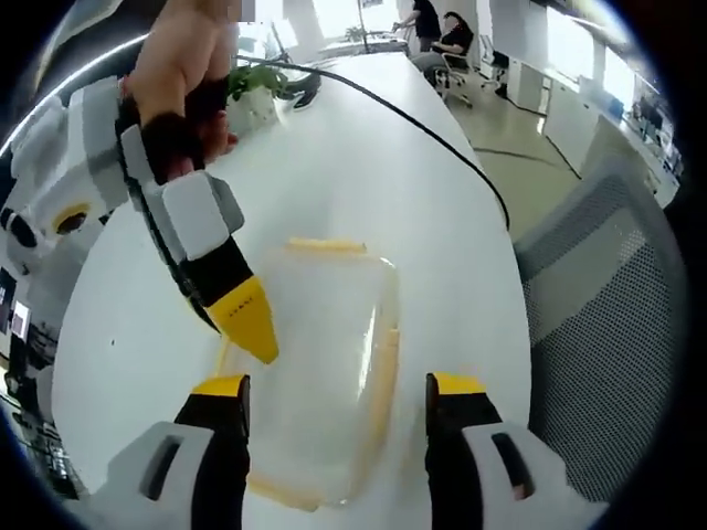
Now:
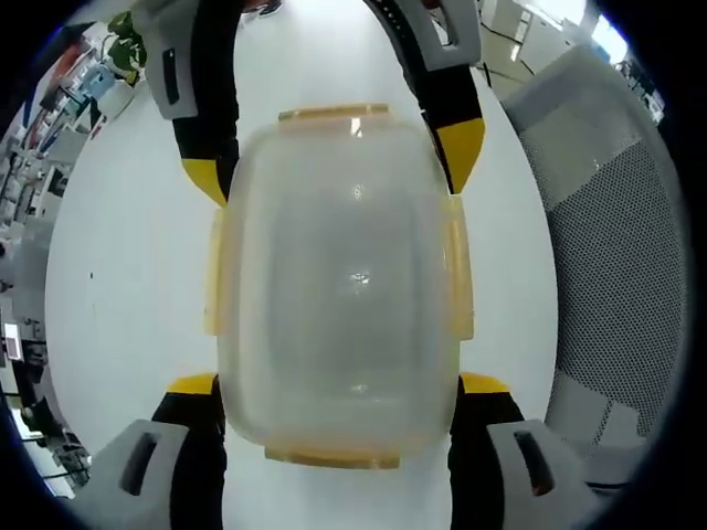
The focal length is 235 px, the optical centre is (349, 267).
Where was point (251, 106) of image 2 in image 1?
[266, 242]
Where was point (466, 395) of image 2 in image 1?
on the gripper
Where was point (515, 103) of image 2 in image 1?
[528, 246]
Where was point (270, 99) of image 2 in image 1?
[283, 239]
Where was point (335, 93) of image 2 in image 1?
[342, 245]
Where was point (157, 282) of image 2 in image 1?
[173, 383]
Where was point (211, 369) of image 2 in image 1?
hidden
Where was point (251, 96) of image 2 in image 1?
[268, 228]
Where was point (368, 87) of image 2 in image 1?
[375, 241]
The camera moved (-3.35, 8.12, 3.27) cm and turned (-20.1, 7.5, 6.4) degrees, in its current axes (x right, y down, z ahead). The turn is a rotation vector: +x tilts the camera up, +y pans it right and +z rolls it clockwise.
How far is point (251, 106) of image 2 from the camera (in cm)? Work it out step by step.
Same point in image 1: (266, 242)
Lens distortion: too large to triangulate
Estimated depth ≈ 21.7 cm
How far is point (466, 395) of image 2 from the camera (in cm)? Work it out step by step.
Same point in image 1: it moves with the camera, so can't triangulate
Estimated depth ≈ 7.5 cm
